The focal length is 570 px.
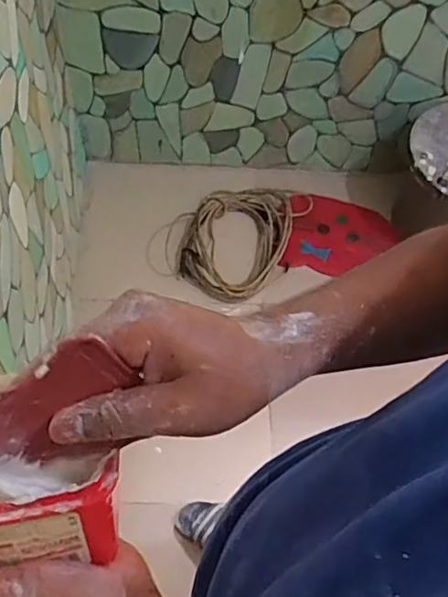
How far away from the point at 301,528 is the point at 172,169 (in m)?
1.875

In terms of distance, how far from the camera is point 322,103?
6.286ft

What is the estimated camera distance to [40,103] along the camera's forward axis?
4.343 ft

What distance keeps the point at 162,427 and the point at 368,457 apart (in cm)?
11.9

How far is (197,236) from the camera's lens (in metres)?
1.851

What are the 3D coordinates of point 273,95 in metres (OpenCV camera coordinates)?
(0.163, -0.673, 1.866)

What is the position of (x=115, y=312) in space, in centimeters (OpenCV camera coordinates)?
(-5.1, 0.6, 26.2)

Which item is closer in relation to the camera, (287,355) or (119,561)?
(287,355)

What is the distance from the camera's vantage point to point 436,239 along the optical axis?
39.4 centimetres

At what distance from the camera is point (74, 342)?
24.1 cm

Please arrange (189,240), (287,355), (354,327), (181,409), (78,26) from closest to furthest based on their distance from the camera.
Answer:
(181,409) → (287,355) → (354,327) → (78,26) → (189,240)

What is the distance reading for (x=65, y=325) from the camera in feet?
4.981

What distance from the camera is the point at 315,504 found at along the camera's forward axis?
334 mm

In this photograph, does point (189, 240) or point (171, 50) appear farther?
point (189, 240)

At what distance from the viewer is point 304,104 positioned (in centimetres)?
190.3

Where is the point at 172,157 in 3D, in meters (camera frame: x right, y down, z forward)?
(-0.190, -0.511, 2.038)

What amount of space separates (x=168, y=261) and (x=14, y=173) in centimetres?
80.1

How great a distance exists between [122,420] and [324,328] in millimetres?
121

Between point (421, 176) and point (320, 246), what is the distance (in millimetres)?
389

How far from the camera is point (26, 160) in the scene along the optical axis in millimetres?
1182

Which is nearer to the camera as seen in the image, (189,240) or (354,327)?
(354,327)

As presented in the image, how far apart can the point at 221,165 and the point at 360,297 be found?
1.836 meters

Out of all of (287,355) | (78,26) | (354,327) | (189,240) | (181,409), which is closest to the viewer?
(181,409)
